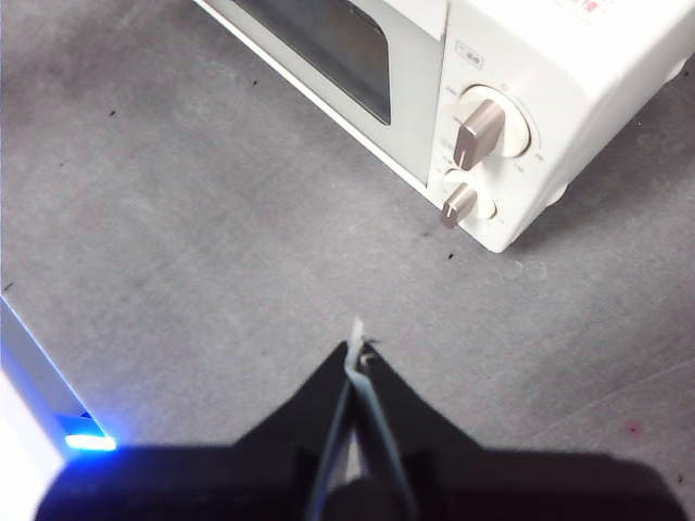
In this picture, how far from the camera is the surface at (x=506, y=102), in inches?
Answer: Approximately 7.5 in
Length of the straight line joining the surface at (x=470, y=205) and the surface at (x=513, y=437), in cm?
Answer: Approximately 15.6 cm
